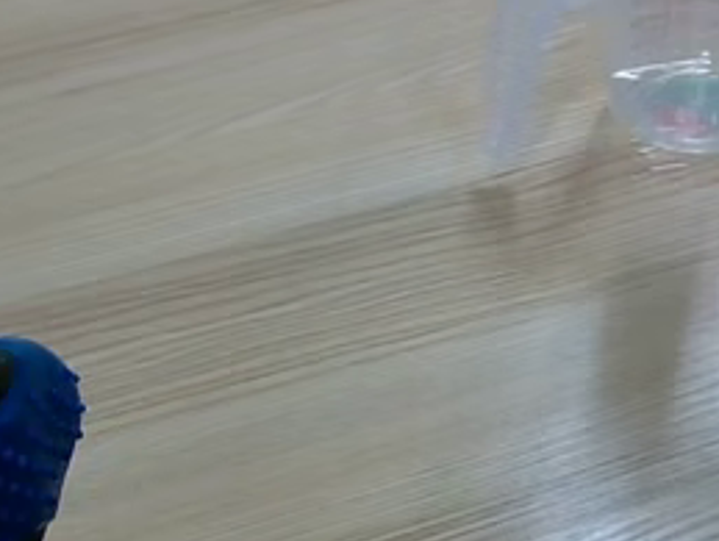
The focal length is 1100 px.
- estimated depth of the spot at (x=395, y=364): 37.1cm
- the spot at (x=181, y=284) camera depth: 41.4cm
- the spot at (x=556, y=350) camera distance: 36.6cm
- camera range to the spot at (x=15, y=425): 10.0cm
